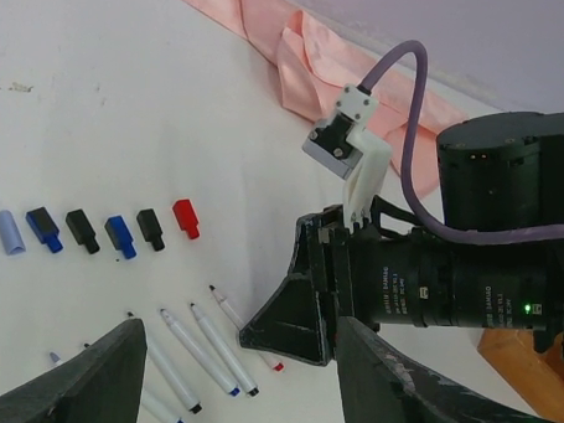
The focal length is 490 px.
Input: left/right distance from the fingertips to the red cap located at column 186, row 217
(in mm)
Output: left 46mm
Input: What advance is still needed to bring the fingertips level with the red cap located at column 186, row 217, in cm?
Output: 20.7cm
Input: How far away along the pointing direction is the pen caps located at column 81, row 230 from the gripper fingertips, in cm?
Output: 16.5cm
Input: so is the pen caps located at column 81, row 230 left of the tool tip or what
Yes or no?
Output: yes
